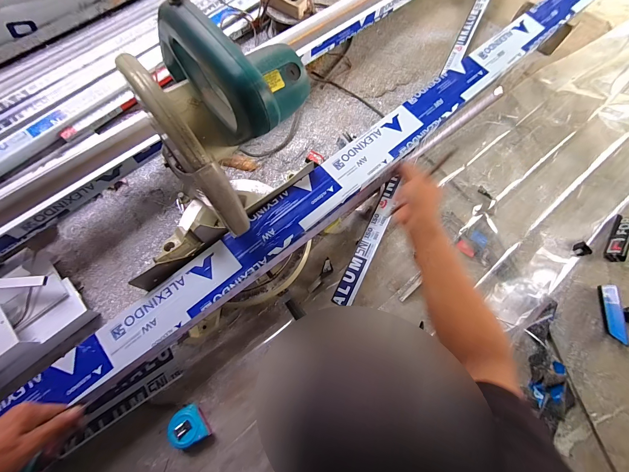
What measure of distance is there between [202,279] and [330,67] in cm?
78.4

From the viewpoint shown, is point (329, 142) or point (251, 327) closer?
point (251, 327)

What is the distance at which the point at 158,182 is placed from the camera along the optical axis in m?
0.78

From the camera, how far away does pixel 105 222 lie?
0.73 m

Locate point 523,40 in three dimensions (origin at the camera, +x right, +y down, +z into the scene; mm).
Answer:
(617, -577, 843)

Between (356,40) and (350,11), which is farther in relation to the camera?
(356,40)

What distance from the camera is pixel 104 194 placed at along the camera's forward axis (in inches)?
29.61

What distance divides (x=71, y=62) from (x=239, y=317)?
2.847 feet

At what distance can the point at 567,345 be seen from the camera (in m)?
0.68

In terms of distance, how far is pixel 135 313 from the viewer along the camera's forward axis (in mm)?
544

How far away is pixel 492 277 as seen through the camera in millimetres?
709

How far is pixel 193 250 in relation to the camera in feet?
1.99

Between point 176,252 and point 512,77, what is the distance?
1159 mm

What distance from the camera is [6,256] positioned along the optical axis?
0.64m

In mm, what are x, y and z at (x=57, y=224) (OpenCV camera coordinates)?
(-640, -28, 710)

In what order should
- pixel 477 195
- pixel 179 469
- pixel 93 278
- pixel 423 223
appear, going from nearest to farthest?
pixel 423 223 → pixel 179 469 → pixel 93 278 → pixel 477 195

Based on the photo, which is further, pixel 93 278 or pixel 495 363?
pixel 93 278

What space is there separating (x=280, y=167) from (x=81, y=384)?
0.63 meters

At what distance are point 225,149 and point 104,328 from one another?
43.2cm

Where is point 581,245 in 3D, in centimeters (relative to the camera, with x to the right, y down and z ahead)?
(70.4, 2.6, 75.3)

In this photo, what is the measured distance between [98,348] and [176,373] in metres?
0.15

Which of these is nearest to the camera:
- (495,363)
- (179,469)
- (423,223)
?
(495,363)

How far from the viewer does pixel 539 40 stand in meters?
0.88
